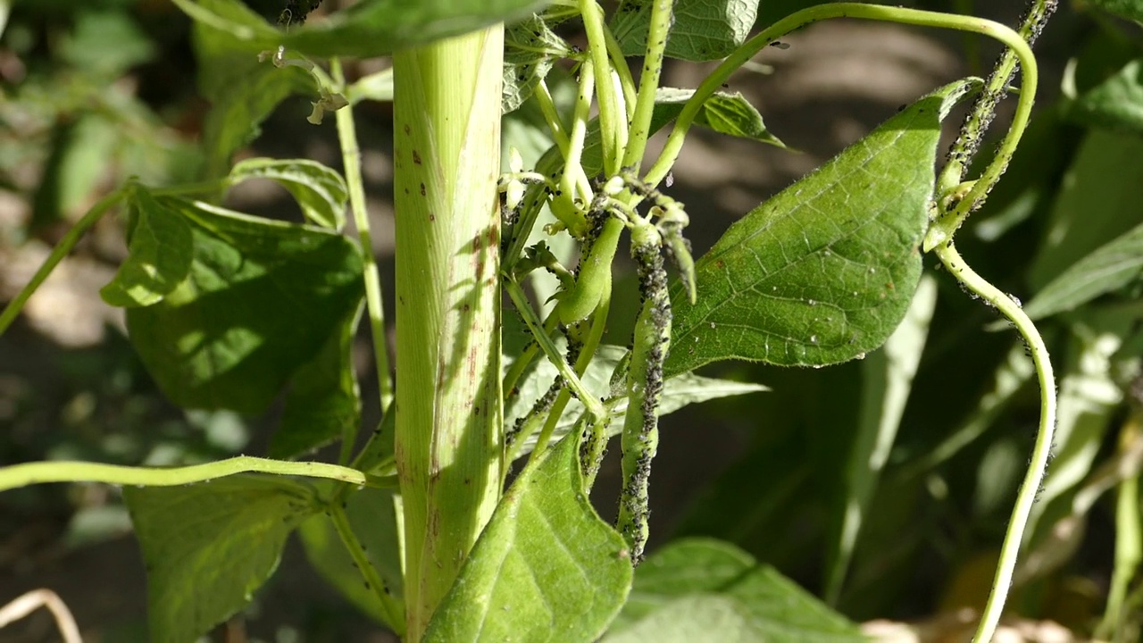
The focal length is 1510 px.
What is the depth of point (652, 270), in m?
0.34
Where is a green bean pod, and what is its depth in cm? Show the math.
Position in the image: (645, 387)
Edge pixels: (633, 563), (654, 227)
Size in the image = √((654 − 633)² + (563 − 227)²) = 337 px
Actual size ≈ 8.0 cm
Distance = focal length × actual size ÷ size in the image = 1510 × 8.0 ÷ 337 = 35.8 cm
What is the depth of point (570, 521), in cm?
35.4
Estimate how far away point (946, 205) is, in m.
0.37
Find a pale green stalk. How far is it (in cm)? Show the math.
Position in the image: (448, 304)
Edge pixels: (416, 638), (453, 39)
Size in the image = √((453 − 416)² + (638 − 39)²) = 600 px
Actual size ≈ 14.9 cm
Distance = focal length × actual size ÷ size in the image = 1510 × 14.9 ÷ 600 = 37.5 cm
